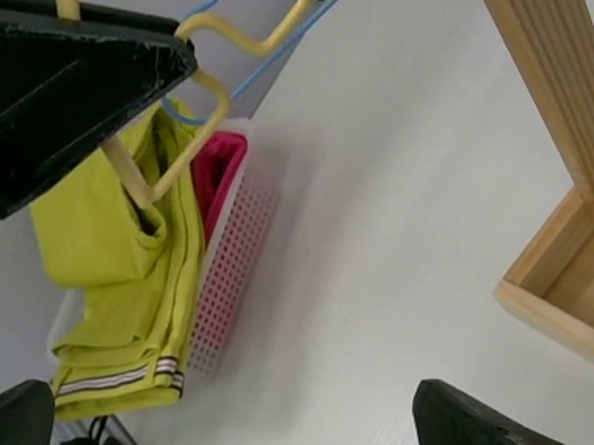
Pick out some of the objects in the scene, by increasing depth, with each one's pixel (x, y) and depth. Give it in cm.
- yellow towel: [129, 350], 65.0 cm
- dark pink cloth: [213, 170], 70.2 cm
- white plastic basket: [235, 245], 72.5 cm

